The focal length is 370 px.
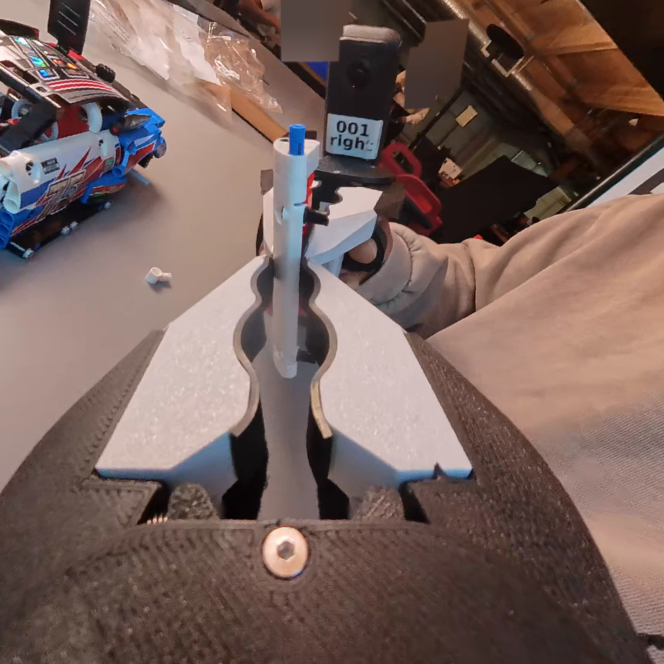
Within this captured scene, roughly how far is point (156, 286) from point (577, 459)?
263 millimetres

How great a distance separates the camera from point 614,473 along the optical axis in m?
0.214

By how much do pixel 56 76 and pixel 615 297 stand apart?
14.51 inches

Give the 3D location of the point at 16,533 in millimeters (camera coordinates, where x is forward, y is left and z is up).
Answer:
(53, 47, -29)

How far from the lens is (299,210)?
117 mm

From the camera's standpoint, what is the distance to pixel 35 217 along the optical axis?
6.84 inches

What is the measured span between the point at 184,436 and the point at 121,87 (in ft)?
1.052

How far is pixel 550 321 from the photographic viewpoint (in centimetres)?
29.8

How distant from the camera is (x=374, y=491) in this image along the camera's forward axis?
0.231 feet

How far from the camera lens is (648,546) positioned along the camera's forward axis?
0.189 metres

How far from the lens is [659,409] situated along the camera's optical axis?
21.5cm

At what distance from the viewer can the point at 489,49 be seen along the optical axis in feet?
12.580

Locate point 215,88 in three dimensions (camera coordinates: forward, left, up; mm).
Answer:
(500, 175, 361)

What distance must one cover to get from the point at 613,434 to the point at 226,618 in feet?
0.772

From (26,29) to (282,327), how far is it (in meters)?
0.262

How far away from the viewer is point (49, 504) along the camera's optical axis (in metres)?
0.057

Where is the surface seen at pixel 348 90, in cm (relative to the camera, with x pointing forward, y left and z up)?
(23.8, -0.9, 16.3)

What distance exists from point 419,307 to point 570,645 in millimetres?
353
